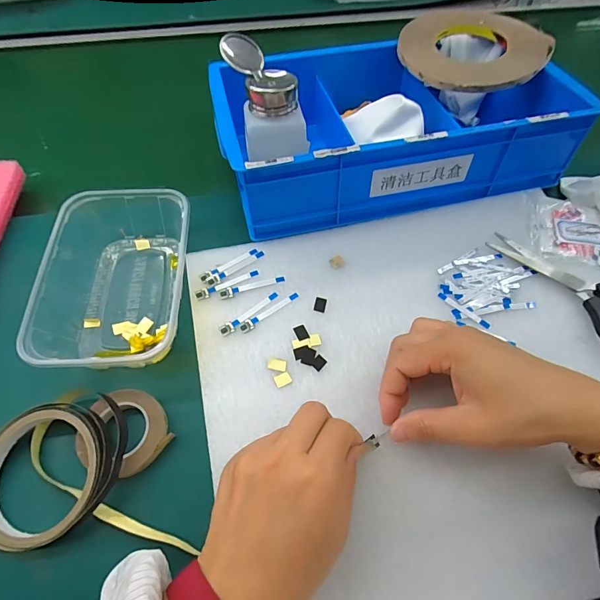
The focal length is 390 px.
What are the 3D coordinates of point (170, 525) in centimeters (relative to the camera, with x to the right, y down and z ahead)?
(-8.8, 15.4, 26.2)

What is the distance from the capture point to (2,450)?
0.285 meters

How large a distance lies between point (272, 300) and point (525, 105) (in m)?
0.377

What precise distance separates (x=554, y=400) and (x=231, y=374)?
0.734 feet

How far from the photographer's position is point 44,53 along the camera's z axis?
61.7 centimetres

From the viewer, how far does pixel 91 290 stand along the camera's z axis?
0.365 metres

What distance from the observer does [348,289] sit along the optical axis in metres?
0.352

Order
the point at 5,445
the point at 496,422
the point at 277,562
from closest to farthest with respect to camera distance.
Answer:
the point at 277,562 → the point at 496,422 → the point at 5,445

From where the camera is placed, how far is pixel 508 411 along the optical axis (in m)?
0.226

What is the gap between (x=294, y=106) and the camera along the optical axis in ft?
1.055

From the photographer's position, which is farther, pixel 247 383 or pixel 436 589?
pixel 247 383

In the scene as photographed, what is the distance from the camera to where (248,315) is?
1.115 ft

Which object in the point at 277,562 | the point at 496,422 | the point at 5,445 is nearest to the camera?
the point at 277,562

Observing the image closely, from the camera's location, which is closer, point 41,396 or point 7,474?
point 7,474

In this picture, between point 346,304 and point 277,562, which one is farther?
point 346,304

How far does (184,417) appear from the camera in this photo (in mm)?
300

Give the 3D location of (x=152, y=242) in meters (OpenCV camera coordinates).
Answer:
(-0.148, -0.057, 0.396)

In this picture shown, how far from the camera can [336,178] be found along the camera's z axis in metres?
0.351

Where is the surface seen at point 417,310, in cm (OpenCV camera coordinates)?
(10.3, 1.0, 33.8)

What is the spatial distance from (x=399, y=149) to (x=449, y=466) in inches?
10.32

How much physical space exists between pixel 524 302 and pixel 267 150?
10.13 inches

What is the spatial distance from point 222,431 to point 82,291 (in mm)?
189

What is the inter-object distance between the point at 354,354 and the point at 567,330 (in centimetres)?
18.7
